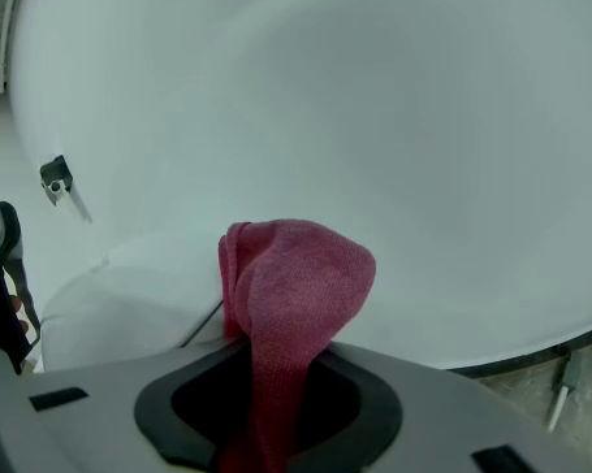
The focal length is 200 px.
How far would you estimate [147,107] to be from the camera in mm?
251

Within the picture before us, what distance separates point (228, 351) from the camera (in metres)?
0.077

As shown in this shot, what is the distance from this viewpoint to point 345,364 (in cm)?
6.8

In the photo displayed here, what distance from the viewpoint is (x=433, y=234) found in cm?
23.9

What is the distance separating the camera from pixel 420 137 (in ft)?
0.615

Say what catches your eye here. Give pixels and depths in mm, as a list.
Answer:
- pink cloth (294,285): 87 mm

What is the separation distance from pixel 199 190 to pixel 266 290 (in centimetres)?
29.5

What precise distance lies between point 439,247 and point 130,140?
58.2 cm

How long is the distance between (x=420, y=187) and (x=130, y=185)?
0.570 meters

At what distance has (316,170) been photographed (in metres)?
0.244

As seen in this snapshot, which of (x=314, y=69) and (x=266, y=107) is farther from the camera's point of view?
(x=266, y=107)

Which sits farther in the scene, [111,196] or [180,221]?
[111,196]

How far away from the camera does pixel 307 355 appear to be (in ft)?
0.247

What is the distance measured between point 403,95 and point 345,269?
204 millimetres

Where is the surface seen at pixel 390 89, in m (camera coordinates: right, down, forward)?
(0.104, -0.155, 0.171)

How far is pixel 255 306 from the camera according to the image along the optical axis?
0.277ft

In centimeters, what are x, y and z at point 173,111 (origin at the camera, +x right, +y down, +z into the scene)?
(-19.1, -20.5, 24.6)

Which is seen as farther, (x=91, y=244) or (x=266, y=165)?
(x=91, y=244)
